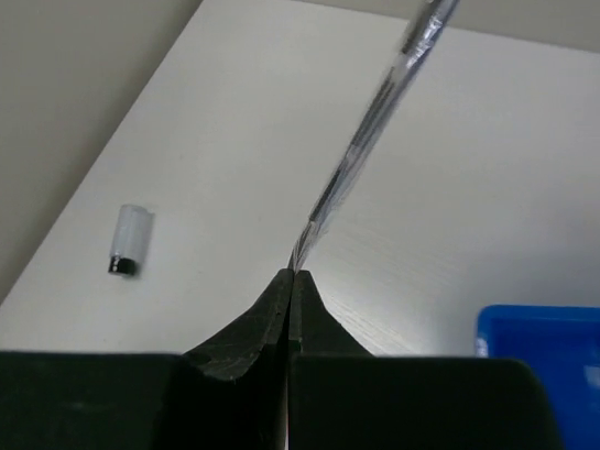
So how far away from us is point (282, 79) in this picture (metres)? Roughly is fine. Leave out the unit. 0.58
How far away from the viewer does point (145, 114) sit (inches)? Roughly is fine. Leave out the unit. 26
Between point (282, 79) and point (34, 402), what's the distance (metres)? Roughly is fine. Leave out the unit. 0.59
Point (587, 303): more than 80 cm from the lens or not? no
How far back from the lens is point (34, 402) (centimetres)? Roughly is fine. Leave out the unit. 3
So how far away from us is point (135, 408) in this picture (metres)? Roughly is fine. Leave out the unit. 0.03
